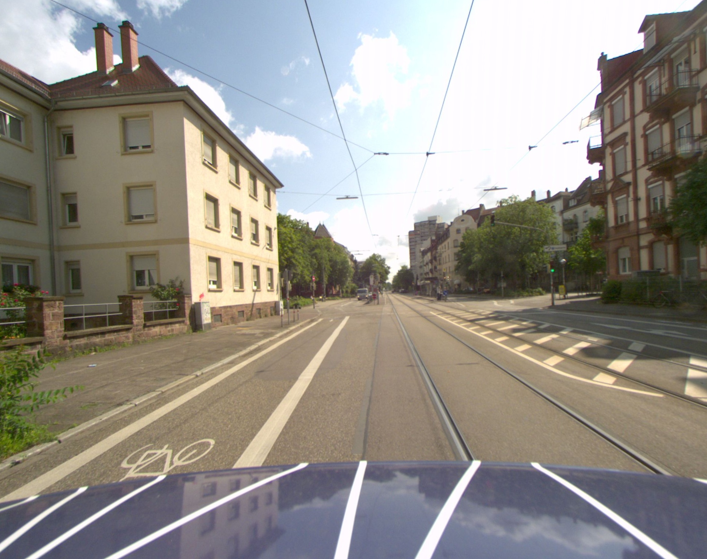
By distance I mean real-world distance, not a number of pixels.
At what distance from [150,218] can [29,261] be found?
4.75m

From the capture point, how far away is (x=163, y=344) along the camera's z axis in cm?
1191

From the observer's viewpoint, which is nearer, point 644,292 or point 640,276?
point 644,292

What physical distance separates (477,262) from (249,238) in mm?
41112

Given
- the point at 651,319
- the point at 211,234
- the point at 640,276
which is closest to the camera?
the point at 651,319

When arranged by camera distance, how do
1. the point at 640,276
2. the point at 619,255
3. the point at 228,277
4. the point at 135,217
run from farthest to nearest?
the point at 619,255 > the point at 640,276 > the point at 228,277 > the point at 135,217

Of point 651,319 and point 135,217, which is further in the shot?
point 135,217

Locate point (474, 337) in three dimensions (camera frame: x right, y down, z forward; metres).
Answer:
(4.00, 1.91, 10.82)

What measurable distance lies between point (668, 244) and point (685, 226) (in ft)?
39.1

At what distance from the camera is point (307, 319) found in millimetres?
22710

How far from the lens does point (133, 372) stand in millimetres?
7767

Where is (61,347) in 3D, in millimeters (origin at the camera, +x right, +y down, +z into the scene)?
(-7393, 1735, 8686)

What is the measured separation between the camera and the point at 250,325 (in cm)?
1849

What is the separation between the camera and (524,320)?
49.3ft

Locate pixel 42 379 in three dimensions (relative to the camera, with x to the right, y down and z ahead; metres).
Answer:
(-3.45, 1.11, 3.79)

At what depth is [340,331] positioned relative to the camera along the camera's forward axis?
46.8 feet

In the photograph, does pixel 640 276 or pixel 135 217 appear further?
pixel 640 276

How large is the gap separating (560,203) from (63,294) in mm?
76030

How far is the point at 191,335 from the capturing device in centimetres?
1417

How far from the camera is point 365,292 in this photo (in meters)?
62.8

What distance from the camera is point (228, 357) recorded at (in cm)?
949

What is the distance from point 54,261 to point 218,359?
11.2 metres

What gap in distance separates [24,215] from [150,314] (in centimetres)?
615
